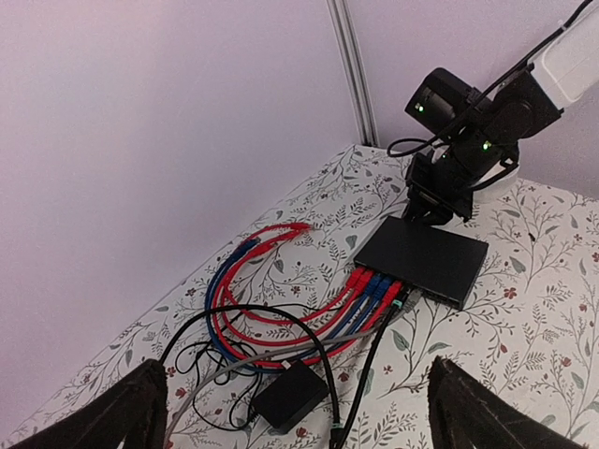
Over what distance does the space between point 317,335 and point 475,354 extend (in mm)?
187

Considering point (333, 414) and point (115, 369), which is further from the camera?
point (115, 369)

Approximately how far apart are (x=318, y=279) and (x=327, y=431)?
0.709 ft

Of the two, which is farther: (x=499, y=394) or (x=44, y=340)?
(x=44, y=340)

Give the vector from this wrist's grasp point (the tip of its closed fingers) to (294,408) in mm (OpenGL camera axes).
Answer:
(-3, -135, -186)

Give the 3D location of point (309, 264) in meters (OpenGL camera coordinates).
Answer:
(0.019, -0.067, -0.477)

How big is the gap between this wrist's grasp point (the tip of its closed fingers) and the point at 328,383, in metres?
0.244

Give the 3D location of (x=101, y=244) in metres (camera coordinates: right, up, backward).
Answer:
(-0.287, -0.036, -0.408)

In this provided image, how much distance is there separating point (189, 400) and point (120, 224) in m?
0.267

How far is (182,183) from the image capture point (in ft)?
1.575

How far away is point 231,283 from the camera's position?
488mm

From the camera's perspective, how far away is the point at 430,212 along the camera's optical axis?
401mm

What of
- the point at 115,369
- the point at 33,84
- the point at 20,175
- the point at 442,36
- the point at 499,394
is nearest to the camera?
the point at 499,394

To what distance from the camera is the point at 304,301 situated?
42.3 cm

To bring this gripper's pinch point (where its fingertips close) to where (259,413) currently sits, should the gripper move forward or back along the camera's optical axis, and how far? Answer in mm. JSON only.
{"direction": "forward", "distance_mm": 216}

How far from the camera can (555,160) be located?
43.7cm

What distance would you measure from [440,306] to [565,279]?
18.3 centimetres

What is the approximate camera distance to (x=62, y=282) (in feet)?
1.224

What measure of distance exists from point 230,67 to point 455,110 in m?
0.354

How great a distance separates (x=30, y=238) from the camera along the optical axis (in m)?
0.328

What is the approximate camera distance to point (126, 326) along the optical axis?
0.465 metres

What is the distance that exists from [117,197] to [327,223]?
0.338 metres

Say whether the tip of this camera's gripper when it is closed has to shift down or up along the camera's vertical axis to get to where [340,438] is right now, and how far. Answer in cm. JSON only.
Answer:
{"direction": "down", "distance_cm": 16.0}

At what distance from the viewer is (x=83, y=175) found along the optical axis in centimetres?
36.6

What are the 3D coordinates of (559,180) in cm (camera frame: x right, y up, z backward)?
(48.1, 7.3, -44.5)

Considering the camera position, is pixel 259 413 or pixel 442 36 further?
pixel 442 36

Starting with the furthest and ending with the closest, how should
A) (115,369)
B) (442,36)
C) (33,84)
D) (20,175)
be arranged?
(442,36) > (115,369) > (20,175) > (33,84)
